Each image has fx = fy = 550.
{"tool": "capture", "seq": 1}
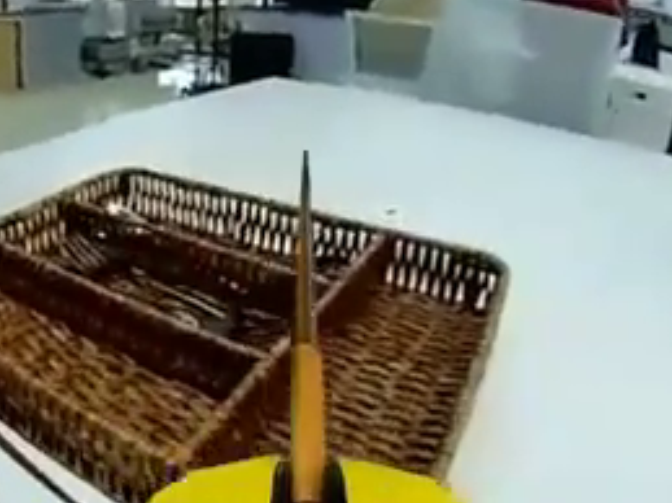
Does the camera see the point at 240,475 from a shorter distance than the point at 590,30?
Yep
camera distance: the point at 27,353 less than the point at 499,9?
Yep
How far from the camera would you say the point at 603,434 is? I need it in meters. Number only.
0.291
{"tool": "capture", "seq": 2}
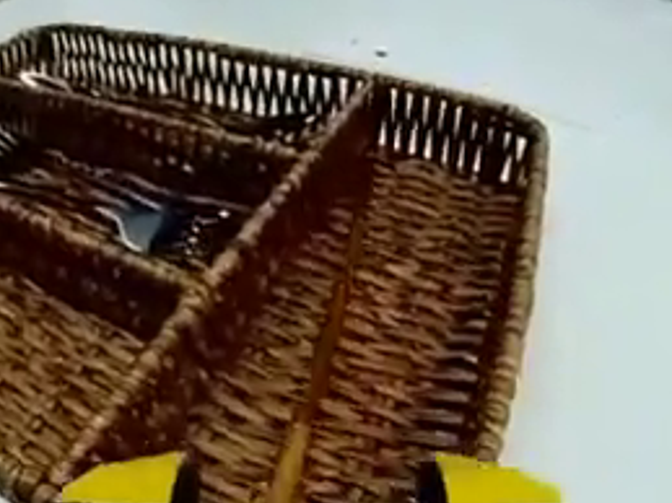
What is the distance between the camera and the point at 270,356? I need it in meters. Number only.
0.202
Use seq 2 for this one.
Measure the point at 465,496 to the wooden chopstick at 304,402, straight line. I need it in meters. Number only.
0.102
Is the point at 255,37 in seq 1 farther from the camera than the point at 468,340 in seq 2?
Yep
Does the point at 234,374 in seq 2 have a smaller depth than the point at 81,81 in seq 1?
Yep
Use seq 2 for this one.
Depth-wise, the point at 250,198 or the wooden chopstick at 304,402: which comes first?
wooden chopstick at 304,402
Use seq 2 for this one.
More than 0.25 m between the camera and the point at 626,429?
Nope
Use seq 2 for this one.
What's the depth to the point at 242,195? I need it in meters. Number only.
0.248
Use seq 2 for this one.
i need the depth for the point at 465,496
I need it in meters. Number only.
0.095
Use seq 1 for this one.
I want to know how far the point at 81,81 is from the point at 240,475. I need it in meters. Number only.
5.539
